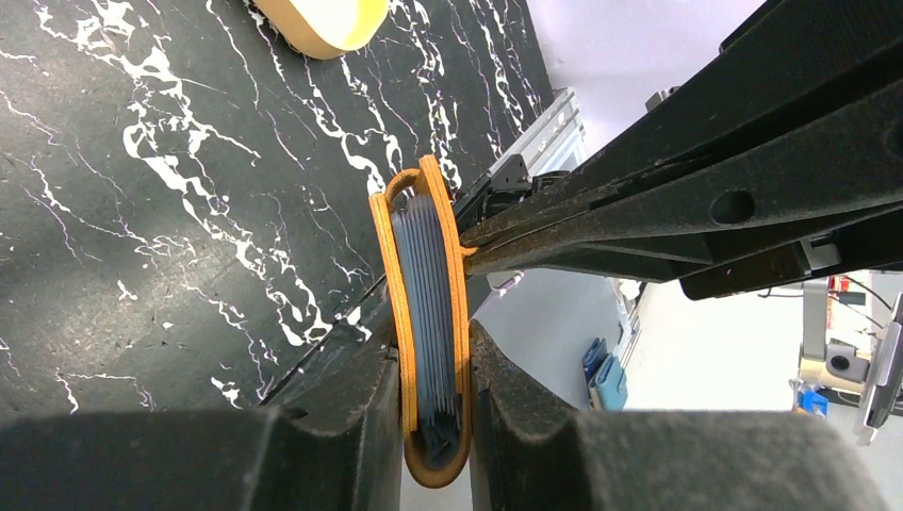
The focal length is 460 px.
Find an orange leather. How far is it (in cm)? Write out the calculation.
Pixel: (422, 178)
Endpoints: (414, 169), (457, 476)
Size in pixels = √((457 - 414)² + (476 - 169)²) = 310 px
True size ≈ 7.3 cm
Depth = focal length × true size / size in pixels = 460 × 7.3 / 310 = 10.8 cm
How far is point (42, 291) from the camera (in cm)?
26.5
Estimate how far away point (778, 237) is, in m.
0.125
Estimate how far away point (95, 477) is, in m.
0.030
